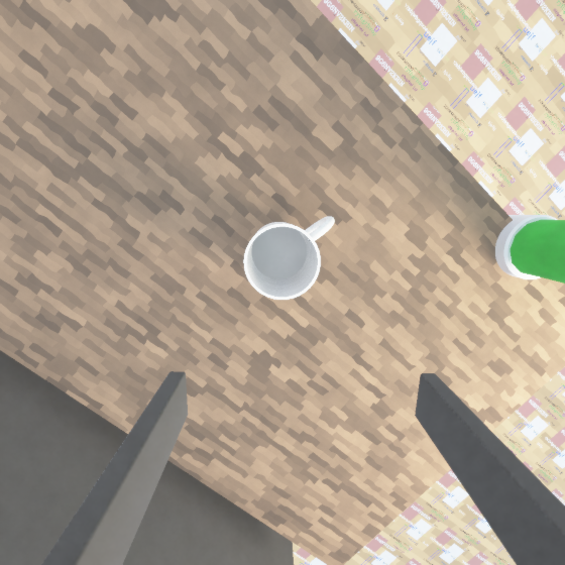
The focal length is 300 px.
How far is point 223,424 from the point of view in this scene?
48.0 cm

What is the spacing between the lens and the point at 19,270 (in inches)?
16.38

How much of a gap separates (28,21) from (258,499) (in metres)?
0.74

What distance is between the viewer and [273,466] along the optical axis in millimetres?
501

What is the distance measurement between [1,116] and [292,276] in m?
0.41

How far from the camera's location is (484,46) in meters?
1.19

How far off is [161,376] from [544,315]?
588 millimetres

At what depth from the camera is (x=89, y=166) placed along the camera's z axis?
39.2cm

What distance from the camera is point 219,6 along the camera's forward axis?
0.36 metres

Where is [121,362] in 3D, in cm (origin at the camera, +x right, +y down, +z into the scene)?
(-23.8, 11.9, 45.1)

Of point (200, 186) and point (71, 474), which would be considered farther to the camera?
point (71, 474)

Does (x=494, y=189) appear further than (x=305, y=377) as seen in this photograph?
Yes

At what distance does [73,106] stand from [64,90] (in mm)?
20

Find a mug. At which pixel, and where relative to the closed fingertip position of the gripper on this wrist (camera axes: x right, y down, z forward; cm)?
(285, 258), offset (-0.3, -7.1, 32.1)

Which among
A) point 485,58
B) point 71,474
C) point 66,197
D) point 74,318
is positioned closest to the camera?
point 66,197

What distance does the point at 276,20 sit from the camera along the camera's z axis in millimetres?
366

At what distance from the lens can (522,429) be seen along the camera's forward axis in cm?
158.6

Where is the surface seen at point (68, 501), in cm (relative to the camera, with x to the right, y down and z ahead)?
(-32.4, 33.1, 46.0)
